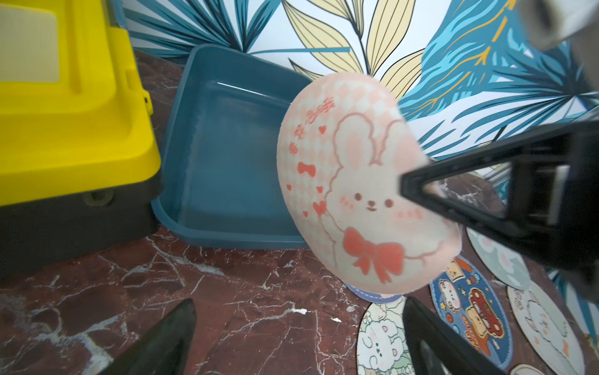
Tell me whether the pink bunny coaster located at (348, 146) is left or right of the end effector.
right

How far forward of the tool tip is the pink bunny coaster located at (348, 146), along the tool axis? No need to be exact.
10 cm

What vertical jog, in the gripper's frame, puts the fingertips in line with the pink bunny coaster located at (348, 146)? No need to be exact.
4 cm up

